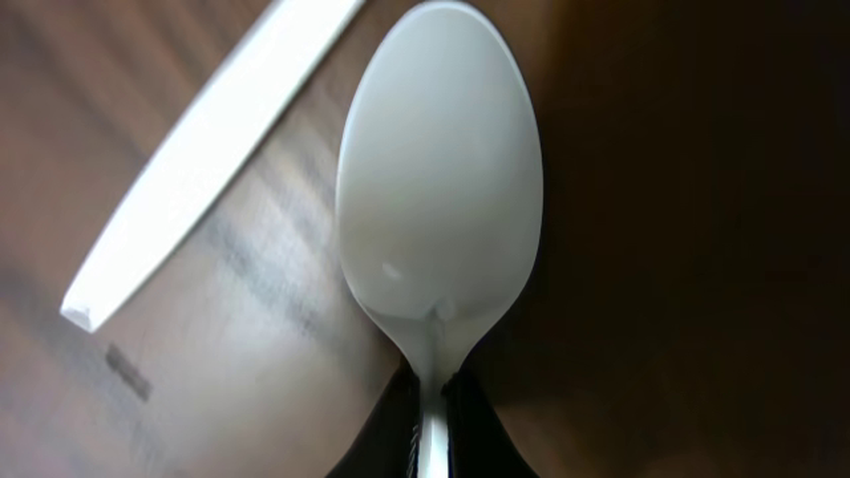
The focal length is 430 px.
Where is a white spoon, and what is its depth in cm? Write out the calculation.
Position in the image: (441, 178)
Endpoints: (340, 239), (538, 239)
Size in pixels = 538 - 340 = 198 px
Physical size ≈ 3.8 cm
Depth = focal length × physical size / size in pixels = 430 × 3.8 / 198 = 8.3 cm
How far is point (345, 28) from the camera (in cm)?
7.1
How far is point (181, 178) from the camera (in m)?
0.08
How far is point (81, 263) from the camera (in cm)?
8.7
